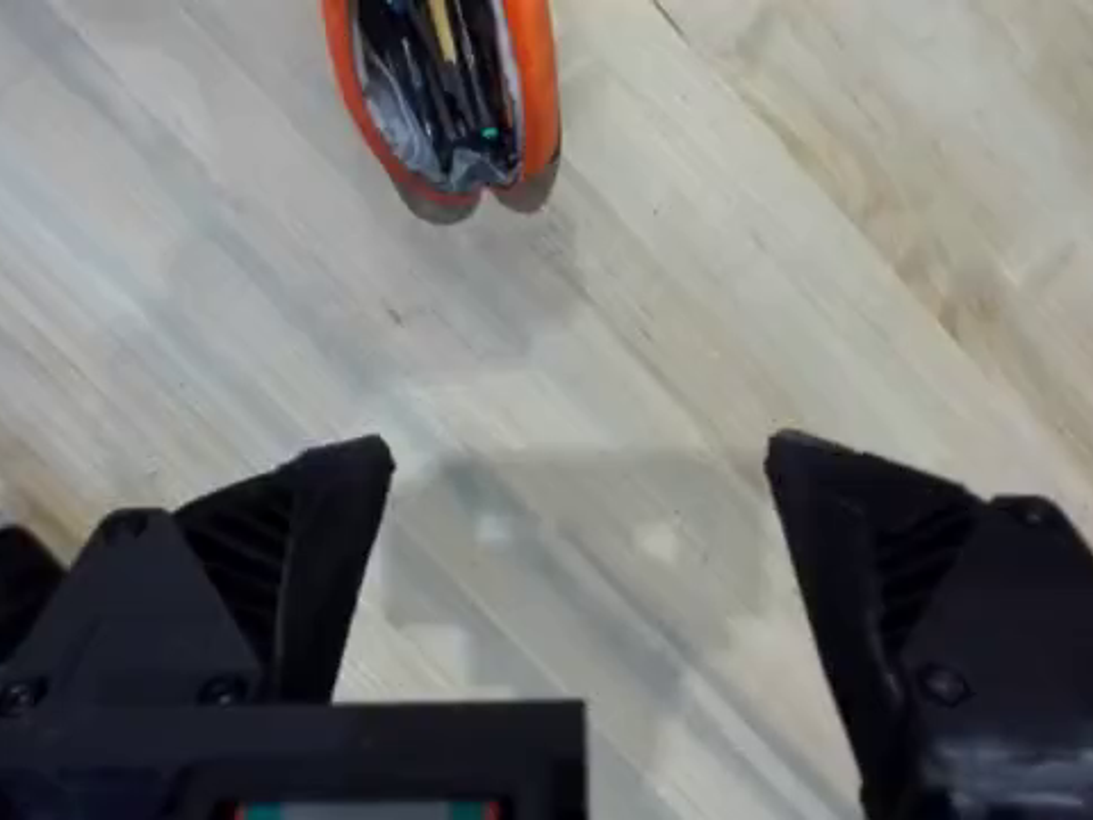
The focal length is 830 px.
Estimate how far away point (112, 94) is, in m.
0.403
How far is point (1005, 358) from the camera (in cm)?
45.5
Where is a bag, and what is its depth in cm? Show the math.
Pixel: (527, 67)
Edges: (349, 112), (559, 112)
Apparent size = 559 - 349 = 210 px
Real size ≈ 8.7 cm
Depth = focal length · real size / apparent size = 830 · 8.7 / 210 = 34.4 cm
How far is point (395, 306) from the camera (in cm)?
41.8
